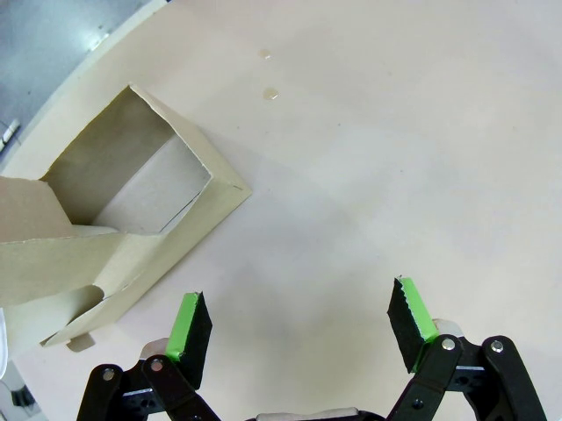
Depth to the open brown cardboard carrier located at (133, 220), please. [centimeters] That's 26.2 centimeters.
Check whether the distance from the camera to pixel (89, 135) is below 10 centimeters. No
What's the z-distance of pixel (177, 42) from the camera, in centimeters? Around 26.8 centimeters.
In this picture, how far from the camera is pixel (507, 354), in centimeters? I'd estimate 8.0 centimeters.
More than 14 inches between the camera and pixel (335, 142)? No
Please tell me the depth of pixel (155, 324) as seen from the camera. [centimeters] Somewhere near 25.3 centimeters.
